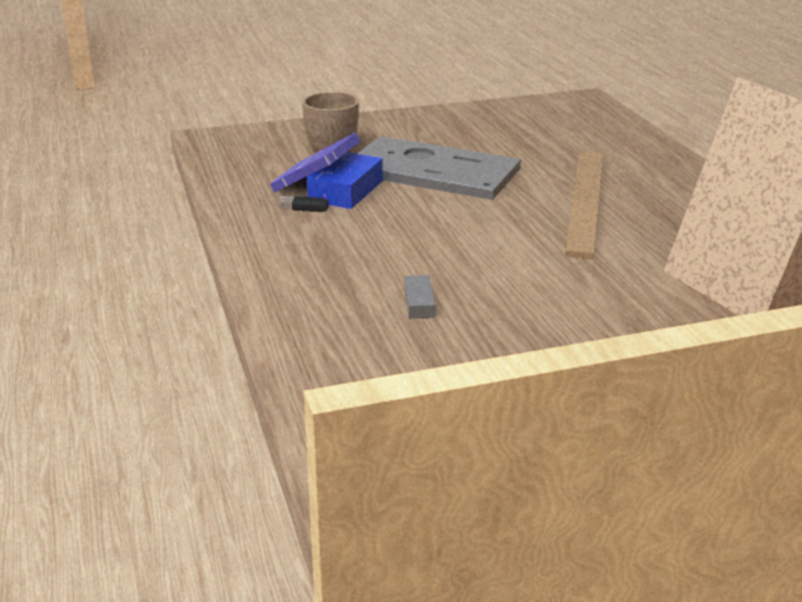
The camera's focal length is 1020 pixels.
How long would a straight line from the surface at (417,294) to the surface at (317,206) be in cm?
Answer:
21.6 cm
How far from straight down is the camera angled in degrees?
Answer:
60°
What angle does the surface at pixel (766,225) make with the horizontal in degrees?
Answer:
73°
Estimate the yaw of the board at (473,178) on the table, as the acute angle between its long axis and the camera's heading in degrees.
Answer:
66°
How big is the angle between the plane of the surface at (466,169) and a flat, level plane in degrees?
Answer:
0°
